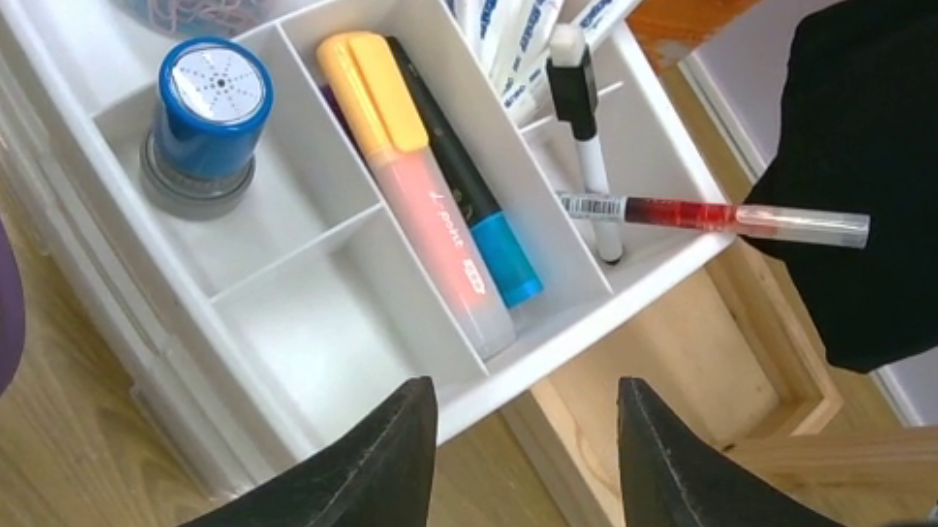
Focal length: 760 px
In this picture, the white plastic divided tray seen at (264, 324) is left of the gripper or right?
left
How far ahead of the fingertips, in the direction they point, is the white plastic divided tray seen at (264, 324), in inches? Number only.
2.7
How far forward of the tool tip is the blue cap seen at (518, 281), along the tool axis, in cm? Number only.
9.6
